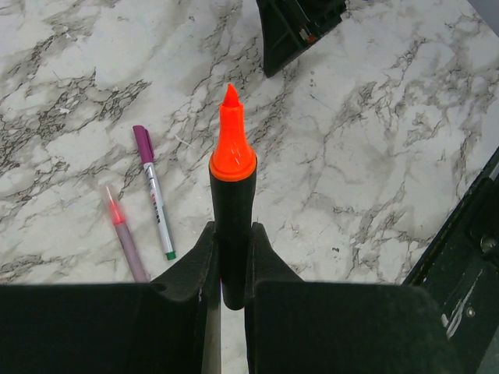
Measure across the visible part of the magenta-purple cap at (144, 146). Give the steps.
Physical span ≈ 4.0 cm
Edges: (138, 125), (149, 162)
Span in pixels = √((149 − 138)² + (162 − 125)²) = 39 px
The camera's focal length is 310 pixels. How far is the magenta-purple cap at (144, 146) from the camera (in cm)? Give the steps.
Distance from the camera = focal length × physical span ÷ span in pixels = 310 × 4.0 ÷ 39 = 31.8 cm
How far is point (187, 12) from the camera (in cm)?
37.1
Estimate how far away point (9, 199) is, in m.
0.28
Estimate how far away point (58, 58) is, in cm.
31.6
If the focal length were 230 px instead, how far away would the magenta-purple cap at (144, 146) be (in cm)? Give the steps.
Distance from the camera = focal length × physical span ÷ span in pixels = 230 × 4.0 ÷ 39 = 23.6 cm
